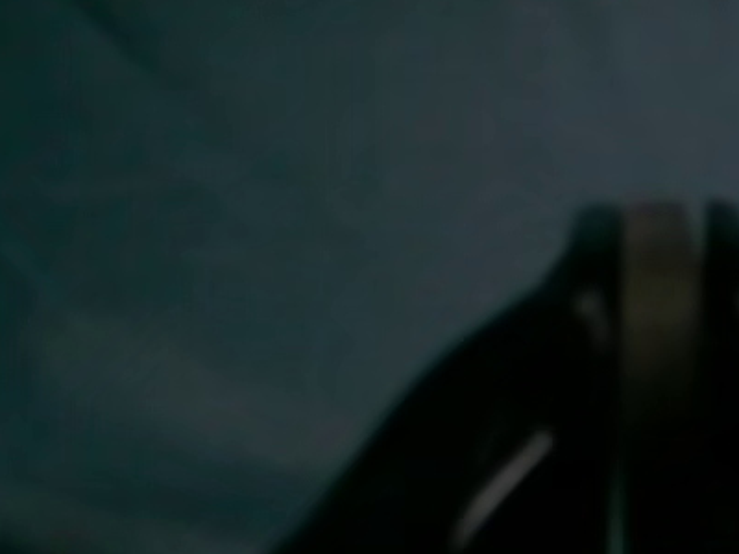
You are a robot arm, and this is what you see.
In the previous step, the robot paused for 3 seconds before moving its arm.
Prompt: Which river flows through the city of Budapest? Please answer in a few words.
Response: The Danube River

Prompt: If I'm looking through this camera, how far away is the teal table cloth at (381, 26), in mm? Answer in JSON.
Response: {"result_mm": 171}

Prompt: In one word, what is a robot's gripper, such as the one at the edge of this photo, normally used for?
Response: Grasping

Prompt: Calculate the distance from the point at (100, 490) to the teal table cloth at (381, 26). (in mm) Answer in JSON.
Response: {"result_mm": 86}

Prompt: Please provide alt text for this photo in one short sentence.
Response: A dim, blurry view of a black shape in the lower right against a dark teal-grey background.

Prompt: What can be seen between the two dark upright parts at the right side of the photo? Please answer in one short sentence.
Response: A dull, brownish-yellow strip is between the two dark upright parts.

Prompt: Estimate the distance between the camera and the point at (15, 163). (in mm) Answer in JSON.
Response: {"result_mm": 176}

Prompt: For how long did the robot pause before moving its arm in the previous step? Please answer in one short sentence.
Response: The robot paused for 3 seconds.

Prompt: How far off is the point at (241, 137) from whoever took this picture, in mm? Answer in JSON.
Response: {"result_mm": 173}

